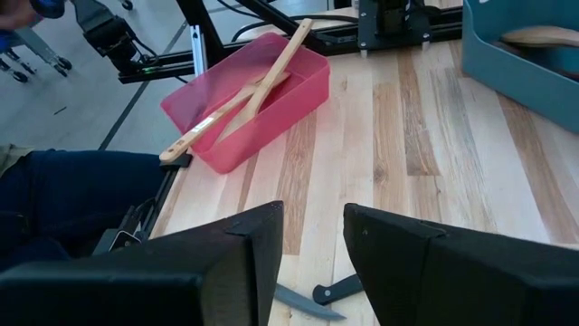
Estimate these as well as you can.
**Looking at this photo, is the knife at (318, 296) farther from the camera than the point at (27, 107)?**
no

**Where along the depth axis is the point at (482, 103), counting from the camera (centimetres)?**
roughly 42.1 centimetres

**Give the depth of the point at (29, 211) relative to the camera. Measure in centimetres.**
roughly 58.5 centimetres

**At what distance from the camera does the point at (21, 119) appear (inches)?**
roughly 101.6 inches

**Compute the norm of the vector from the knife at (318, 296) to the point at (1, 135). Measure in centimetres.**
roughly 334.2 centimetres

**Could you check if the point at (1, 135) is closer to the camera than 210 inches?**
yes

